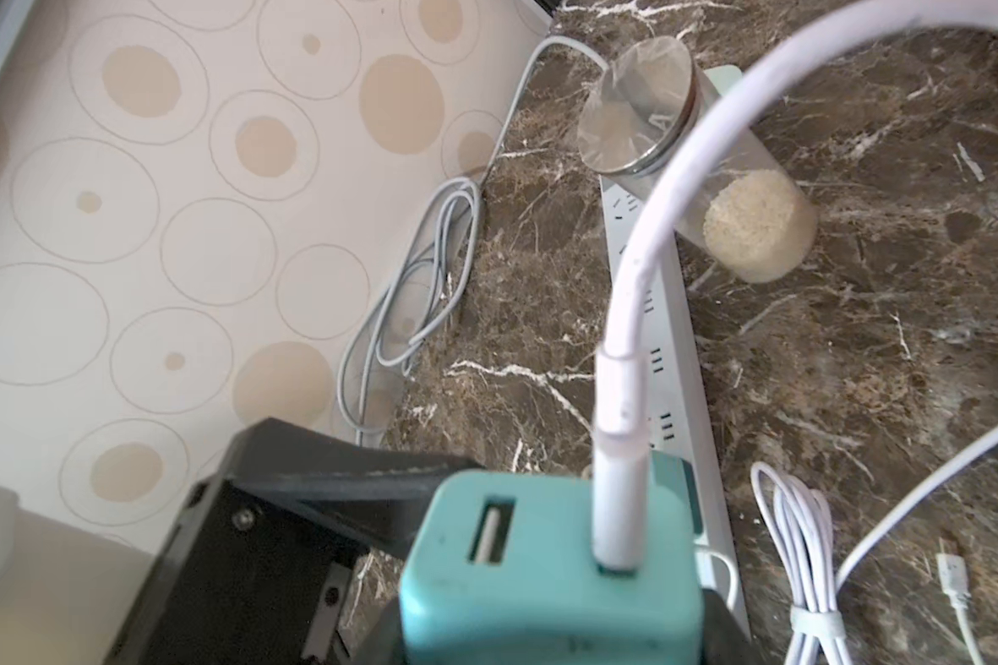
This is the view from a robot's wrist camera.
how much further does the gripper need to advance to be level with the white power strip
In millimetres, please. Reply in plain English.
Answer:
Looks like 214mm.
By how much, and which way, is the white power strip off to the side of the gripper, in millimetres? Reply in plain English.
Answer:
I'd say 77mm right.
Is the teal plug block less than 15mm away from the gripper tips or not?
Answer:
no
